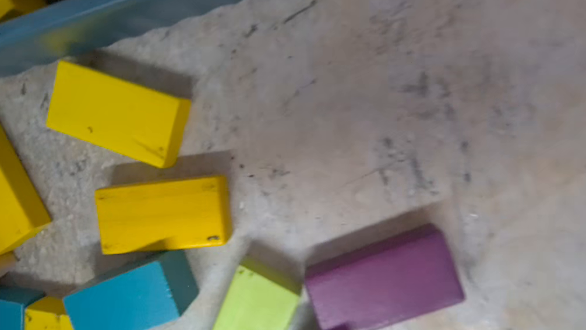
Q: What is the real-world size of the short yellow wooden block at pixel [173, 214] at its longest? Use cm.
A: 6 cm
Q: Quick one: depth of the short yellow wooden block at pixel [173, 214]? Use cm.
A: 17 cm
